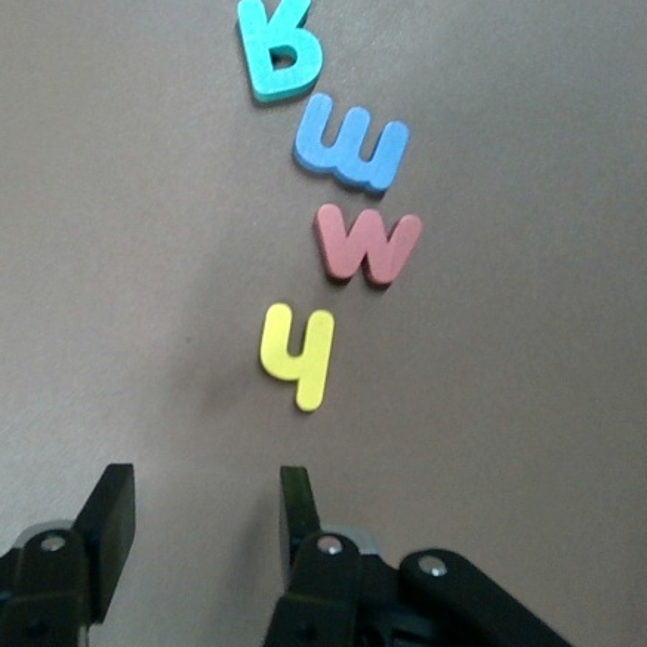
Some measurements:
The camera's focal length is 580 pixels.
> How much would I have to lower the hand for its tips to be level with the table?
3.7 centimeters.
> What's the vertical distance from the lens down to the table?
20.1 centimeters.
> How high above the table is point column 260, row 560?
0.0 centimeters.
